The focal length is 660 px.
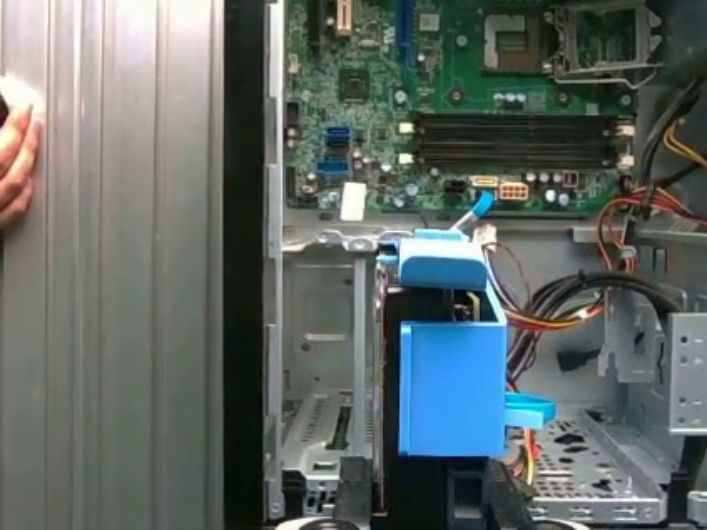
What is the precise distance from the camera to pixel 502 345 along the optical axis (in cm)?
12.2

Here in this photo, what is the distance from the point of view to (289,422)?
1.380 feet

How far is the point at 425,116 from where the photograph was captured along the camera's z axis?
1.460 ft

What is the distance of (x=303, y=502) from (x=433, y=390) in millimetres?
223

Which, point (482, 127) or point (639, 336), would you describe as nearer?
point (639, 336)

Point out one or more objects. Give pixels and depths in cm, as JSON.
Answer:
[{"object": "table", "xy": [104, 241], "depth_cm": 49.1}]

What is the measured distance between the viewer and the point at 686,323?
313 mm

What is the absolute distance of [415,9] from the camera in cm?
44.5

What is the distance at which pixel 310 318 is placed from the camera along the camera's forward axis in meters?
0.482

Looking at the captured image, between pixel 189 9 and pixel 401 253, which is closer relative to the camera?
pixel 401 253

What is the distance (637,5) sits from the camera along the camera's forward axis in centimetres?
41.8

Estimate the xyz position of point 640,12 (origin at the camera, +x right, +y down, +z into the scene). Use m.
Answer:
(0.190, -0.166, 0.417)

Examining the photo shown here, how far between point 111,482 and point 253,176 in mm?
314

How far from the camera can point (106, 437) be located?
0.503 m

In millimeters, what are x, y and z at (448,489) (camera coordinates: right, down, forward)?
(18, 43, 129)

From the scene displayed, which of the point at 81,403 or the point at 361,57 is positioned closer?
the point at 361,57

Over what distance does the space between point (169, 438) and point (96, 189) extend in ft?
0.626

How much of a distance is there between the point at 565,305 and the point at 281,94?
0.783 ft
